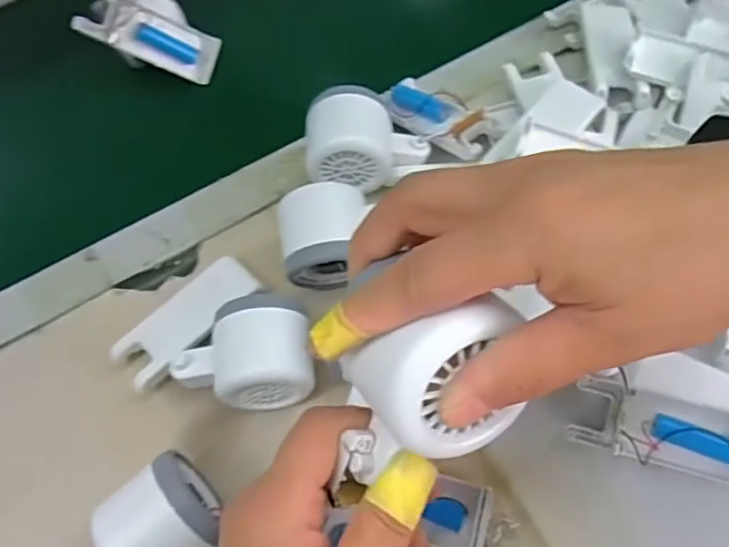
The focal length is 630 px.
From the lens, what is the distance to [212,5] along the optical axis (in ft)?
2.202

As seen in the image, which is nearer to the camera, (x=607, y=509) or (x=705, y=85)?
(x=607, y=509)

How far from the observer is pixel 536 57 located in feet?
1.571

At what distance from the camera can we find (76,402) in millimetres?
414

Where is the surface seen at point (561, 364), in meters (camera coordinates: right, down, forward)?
(0.058, 0.027, 0.186)

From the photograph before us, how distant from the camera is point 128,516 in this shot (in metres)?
0.337

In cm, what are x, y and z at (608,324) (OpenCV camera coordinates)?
(6.8, 1.4, 17.7)

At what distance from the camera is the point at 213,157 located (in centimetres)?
78.1

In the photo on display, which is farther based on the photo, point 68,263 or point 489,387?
point 68,263

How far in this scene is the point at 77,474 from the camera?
0.396 metres

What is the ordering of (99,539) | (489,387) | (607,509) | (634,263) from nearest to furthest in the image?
(634,263)
(489,387)
(99,539)
(607,509)

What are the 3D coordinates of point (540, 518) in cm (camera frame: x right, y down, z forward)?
(10.6, 14.7, 38.2)

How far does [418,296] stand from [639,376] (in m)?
0.263

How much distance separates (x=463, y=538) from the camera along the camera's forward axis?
0.346 m

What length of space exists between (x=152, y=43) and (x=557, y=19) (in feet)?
1.028

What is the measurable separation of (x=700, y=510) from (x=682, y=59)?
29.2 centimetres

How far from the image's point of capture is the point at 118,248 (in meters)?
0.457

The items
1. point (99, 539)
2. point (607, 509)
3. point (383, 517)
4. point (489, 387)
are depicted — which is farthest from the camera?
point (607, 509)

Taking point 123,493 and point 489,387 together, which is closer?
point 489,387

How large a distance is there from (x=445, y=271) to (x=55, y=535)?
325 millimetres

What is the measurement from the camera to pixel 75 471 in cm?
39.7

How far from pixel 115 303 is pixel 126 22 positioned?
0.696 ft

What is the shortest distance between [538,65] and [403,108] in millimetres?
107
